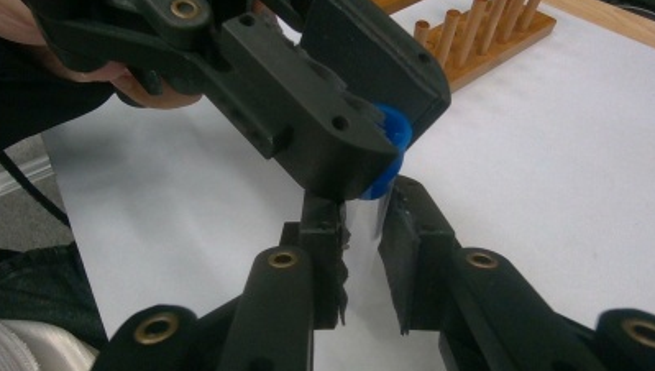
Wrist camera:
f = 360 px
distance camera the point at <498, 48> 32.0 cm
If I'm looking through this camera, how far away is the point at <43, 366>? 21.5 cm
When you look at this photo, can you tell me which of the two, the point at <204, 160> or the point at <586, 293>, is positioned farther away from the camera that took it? the point at <204, 160>
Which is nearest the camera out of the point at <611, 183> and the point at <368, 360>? the point at <368, 360>
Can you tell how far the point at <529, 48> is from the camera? 34.5 cm
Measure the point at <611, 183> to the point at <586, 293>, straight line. 9.2 cm
